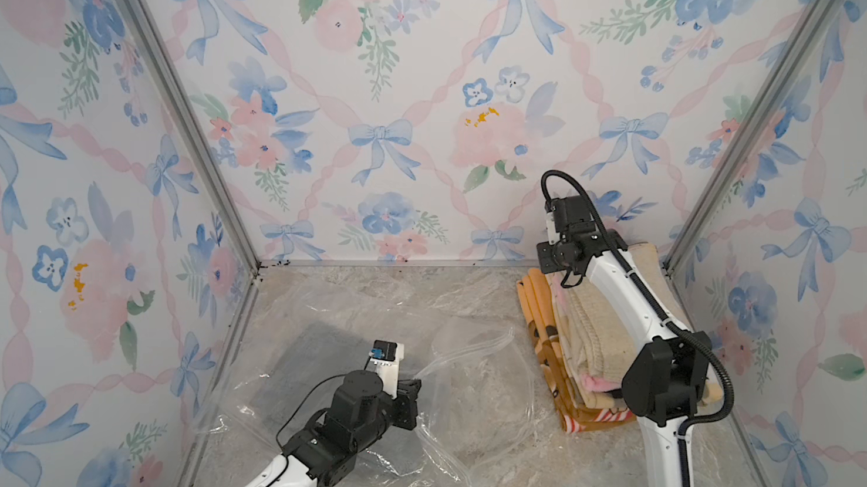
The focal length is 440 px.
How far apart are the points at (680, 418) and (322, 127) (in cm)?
88.9
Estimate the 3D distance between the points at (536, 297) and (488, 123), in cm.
42.7
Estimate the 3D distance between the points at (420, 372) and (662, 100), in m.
0.76
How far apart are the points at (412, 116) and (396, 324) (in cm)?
48.5
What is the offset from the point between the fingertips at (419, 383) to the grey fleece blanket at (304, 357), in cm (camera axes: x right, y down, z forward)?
-26.7, -2.8, 17.7
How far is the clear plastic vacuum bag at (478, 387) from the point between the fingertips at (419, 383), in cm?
22.6
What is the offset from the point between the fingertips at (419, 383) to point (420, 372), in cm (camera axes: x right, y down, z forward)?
0.3, -2.2, -1.7
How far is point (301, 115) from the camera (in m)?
0.95
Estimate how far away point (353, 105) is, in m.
0.94
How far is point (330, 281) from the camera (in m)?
1.20
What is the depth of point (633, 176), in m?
1.06
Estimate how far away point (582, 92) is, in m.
0.91
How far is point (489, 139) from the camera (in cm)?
99.1
